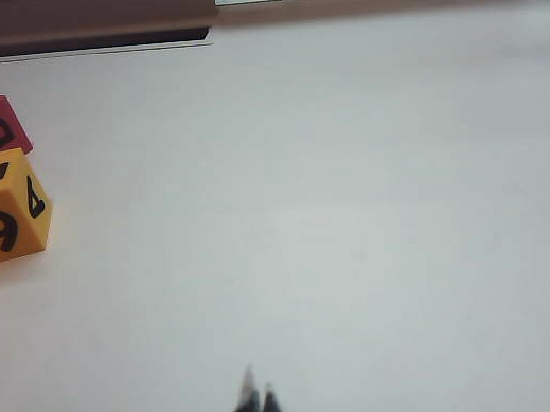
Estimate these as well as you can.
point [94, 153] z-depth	16.5 inches.
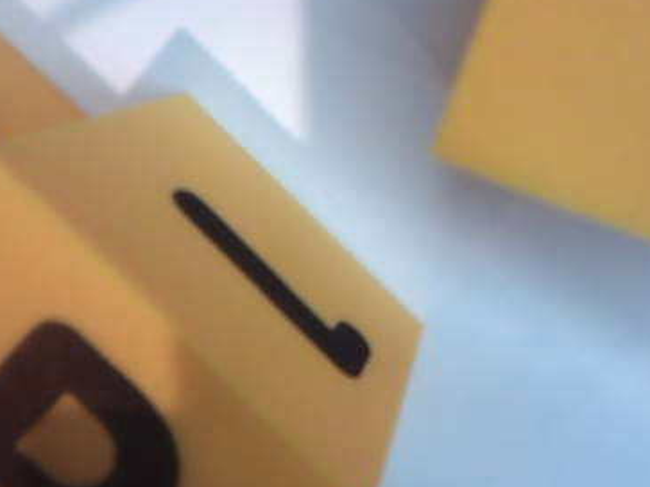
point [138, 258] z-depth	3.2 inches.
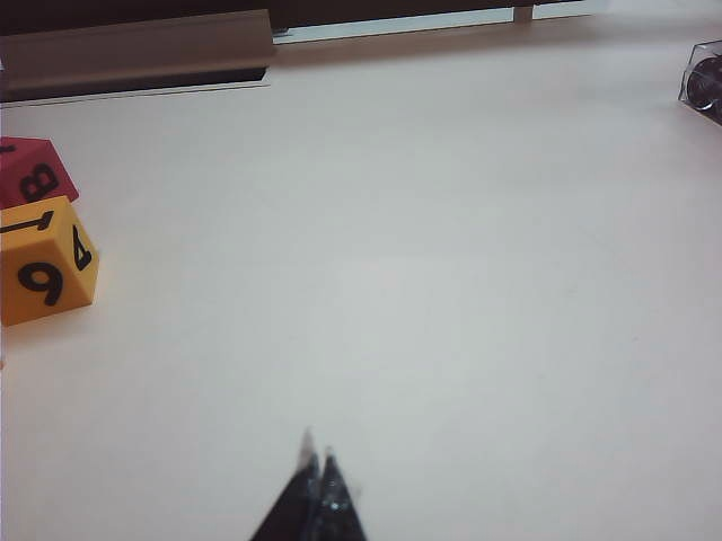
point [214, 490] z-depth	8.4 inches.
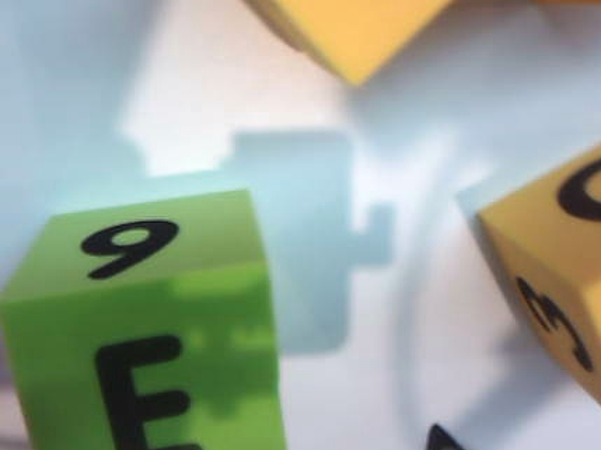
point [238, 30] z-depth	5.9 inches.
